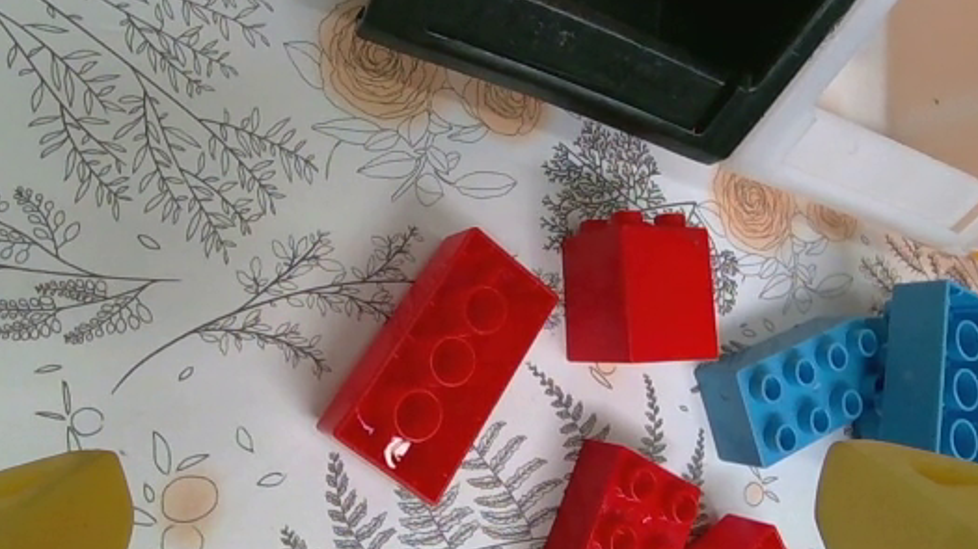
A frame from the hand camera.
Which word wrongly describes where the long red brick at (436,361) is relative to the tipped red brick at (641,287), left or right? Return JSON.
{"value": "right"}
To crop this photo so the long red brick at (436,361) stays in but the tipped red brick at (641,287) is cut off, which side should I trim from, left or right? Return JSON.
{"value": "right"}
